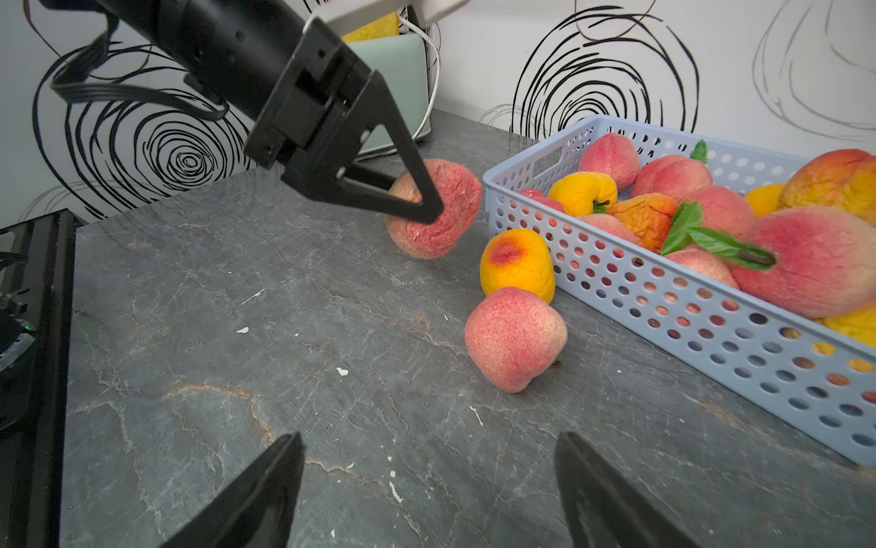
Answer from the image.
Input: In the image from the wrist camera, what shift lines the gripper up on the wrinkled pink peach located at [451, 209]?
(A) 1.3cm to the right, 3.3cm down
(B) 1.3cm to the right, 3.3cm up
Output: B
